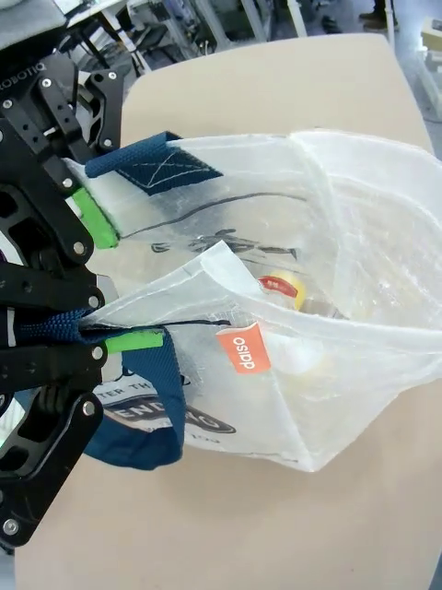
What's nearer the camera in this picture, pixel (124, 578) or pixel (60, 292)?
Pixel (60, 292)

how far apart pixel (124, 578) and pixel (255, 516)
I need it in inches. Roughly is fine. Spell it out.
Eight inches

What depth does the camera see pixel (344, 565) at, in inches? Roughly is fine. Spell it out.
Ten inches

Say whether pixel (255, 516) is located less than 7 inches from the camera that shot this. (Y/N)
N

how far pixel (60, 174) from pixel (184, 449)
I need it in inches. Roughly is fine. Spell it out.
Twelve inches

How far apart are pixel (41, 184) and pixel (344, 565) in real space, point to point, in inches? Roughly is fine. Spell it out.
Sixteen inches

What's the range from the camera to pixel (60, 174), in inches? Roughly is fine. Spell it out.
Six inches

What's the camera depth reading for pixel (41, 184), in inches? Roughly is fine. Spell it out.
Three inches

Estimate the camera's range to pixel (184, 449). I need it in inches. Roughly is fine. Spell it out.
Fourteen inches

